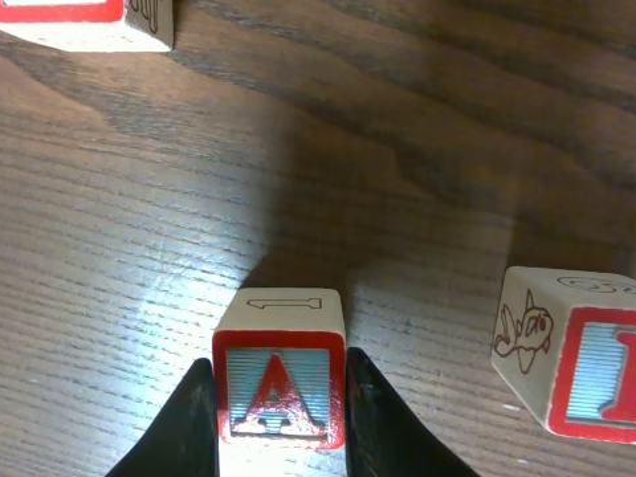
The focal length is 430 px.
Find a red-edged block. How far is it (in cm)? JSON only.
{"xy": [280, 342], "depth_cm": 8.6}
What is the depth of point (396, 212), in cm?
11.6
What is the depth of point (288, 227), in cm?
12.0
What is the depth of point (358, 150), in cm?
11.4
